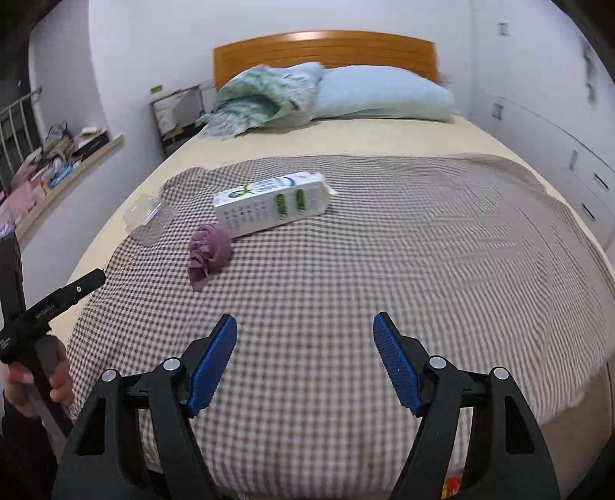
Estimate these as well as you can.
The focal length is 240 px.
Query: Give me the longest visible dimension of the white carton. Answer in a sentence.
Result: The overall length of the white carton works out to 0.211 m.
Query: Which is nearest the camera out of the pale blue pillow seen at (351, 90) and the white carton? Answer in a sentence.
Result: Of the pale blue pillow seen at (351, 90) and the white carton, the one in front from the camera's view is the white carton.
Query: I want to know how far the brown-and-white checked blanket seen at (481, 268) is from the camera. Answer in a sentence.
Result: From the look of it, the brown-and-white checked blanket is 0.342 m from the camera.
